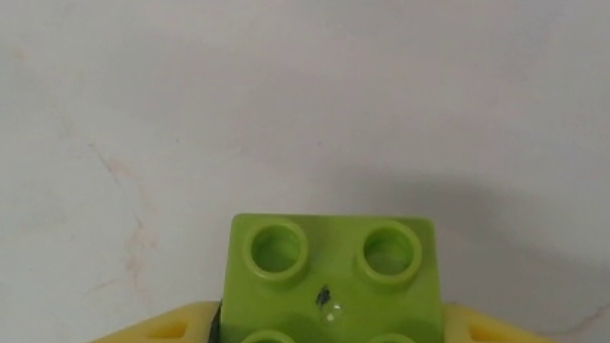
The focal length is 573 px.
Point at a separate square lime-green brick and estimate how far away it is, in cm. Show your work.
Pixel: (333, 330)
Endpoints: (219, 324), (444, 332)
Apparent span = √((444 - 219)² + (332 - 324)²) = 225 px
Physical span ≈ 3.1 cm
Depth = focal length · physical span / apparent span = 573 · 3.1 / 225 = 7.9 cm
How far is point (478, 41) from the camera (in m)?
0.143
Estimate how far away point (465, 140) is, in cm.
13.3
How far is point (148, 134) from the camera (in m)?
0.140
